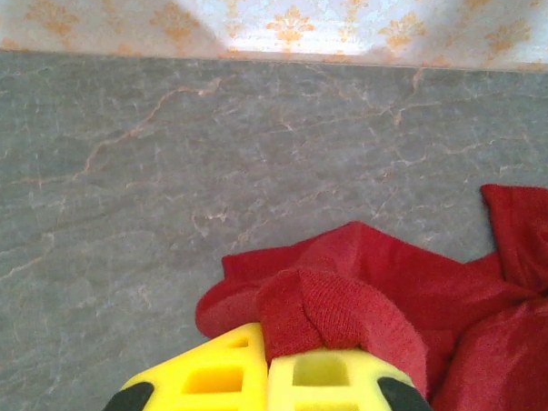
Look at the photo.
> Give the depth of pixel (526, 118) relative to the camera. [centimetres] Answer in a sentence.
Seen from the camera, pixel (526, 118) lies at a depth of 46.3 cm.
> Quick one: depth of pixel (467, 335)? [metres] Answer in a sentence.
The range from the camera to pixel (467, 335) is 0.332 m.
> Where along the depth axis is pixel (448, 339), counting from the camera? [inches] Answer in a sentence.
In camera coordinates, pixel (448, 339) has a depth of 13.1 in.
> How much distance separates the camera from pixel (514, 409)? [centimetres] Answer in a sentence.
From where the picture was taken, pixel (514, 409) is about 31.2 cm away.
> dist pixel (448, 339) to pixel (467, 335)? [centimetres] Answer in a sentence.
The distance from pixel (448, 339) to pixel (467, 335) is 1.8 cm.
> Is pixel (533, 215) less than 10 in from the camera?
Nope
